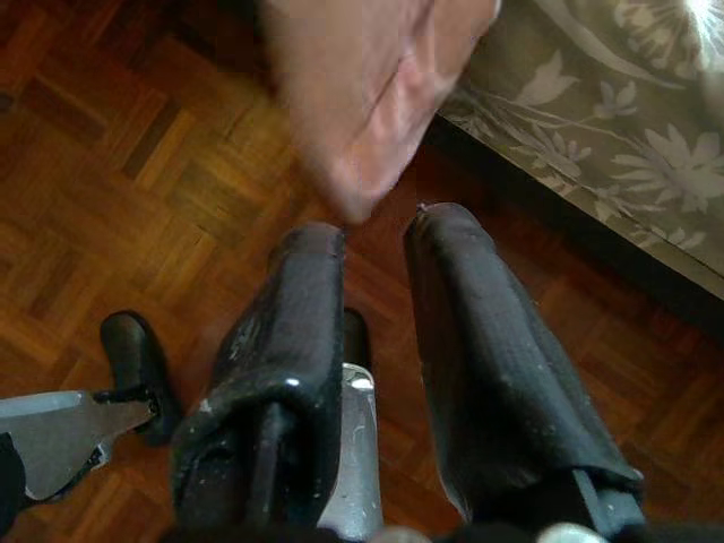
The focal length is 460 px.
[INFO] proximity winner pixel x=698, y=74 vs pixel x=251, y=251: pixel x=698, y=74
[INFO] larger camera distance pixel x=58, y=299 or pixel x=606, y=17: pixel x=58, y=299
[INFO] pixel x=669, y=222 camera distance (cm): 41.9
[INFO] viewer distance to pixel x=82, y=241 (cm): 66.8
